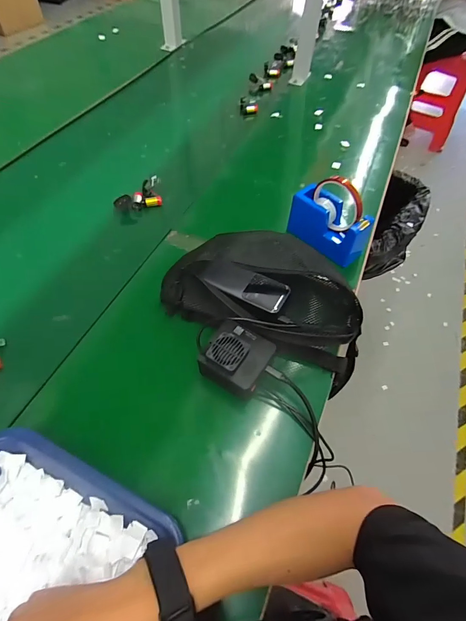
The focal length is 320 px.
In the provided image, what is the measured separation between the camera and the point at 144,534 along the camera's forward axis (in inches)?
12.41

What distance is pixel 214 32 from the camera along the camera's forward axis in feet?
3.716

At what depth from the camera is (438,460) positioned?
1.124m

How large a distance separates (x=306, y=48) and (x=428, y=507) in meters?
1.515

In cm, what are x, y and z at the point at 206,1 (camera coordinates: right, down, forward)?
(-11.8, -139.7, 148.6)

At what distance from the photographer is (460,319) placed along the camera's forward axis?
136.8cm

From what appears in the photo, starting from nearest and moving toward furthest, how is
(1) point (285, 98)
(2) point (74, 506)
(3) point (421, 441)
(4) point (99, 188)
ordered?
(2) point (74, 506), (4) point (99, 188), (1) point (285, 98), (3) point (421, 441)

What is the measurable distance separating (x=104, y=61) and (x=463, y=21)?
1.889 meters

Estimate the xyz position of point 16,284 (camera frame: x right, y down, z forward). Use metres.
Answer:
(-0.382, -0.046, 0.579)

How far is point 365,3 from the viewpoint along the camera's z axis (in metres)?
1.367

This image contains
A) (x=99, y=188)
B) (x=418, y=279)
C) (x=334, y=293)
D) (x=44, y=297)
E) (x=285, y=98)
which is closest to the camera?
(x=334, y=293)

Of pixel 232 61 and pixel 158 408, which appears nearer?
pixel 158 408

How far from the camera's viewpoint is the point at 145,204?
63.4 centimetres

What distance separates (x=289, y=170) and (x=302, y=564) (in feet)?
3.763

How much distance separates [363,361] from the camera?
4.490ft

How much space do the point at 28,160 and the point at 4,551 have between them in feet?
2.269

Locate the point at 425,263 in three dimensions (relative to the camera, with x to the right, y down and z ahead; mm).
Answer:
(937, -228, 1550)

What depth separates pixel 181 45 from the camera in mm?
1077

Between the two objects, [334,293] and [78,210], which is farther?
[78,210]

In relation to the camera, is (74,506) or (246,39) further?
(246,39)

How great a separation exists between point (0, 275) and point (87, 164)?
0.297 meters

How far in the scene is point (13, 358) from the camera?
0.567 meters

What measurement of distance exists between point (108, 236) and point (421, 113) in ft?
8.167
